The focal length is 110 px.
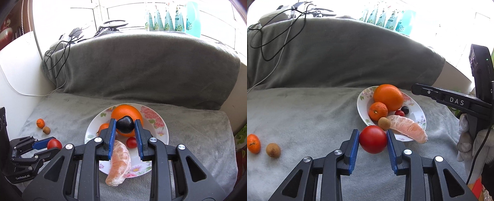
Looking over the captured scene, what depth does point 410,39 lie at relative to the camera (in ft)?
0.964

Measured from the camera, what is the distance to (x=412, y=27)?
509 mm

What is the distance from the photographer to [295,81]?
25.9cm

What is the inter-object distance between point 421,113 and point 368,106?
0.147 meters

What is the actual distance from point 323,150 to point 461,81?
0.867 m

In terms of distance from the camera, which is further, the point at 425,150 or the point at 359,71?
the point at 359,71

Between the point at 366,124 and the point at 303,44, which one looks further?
the point at 303,44

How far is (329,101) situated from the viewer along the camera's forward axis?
0.245 metres

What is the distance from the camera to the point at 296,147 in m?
0.140

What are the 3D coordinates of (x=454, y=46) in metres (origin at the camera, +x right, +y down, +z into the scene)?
(1.417, -0.948, 1.179)

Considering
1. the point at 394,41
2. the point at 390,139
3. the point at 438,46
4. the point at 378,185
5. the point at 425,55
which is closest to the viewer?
the point at 390,139

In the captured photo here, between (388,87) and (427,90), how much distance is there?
10.2 cm

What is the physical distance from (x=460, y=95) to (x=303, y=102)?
0.979ft

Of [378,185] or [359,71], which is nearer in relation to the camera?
[378,185]

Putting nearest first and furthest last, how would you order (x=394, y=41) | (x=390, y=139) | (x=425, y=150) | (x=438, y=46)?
(x=390, y=139) < (x=425, y=150) < (x=394, y=41) < (x=438, y=46)

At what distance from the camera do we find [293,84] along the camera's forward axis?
25.8 centimetres

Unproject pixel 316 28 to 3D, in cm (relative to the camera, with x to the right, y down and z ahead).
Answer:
(-13.7, -18.3, 19.6)

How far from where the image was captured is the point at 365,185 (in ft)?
0.409

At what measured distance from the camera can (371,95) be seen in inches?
10.92

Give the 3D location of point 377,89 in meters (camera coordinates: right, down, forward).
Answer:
(0.016, -0.025, 0.249)

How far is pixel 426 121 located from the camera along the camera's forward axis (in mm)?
285

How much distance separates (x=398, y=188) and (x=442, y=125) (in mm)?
251

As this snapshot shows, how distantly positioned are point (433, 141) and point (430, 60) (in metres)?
0.315
